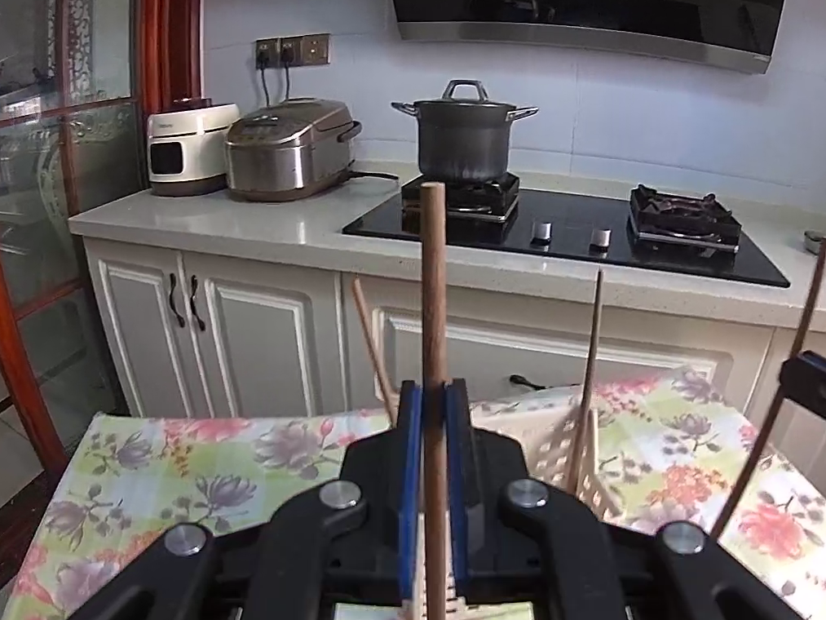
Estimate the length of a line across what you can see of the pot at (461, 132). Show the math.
Physical size ≈ 25.4 cm
Opposite edges: (418, 150), (535, 107)
Size in the image = √((535 - 418)² + (150 - 107)²) = 125 px
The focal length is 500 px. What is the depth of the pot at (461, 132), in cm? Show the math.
Depth = focal length · physical size / size in the image = 500 · 25.4 / 125 = 101.6 cm
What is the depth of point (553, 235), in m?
0.89
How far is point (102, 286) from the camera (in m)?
1.09
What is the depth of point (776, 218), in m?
1.09
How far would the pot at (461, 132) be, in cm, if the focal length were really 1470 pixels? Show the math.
Depth = focal length · physical size / size in the image = 1470 · 25.4 / 125 = 298.7 cm
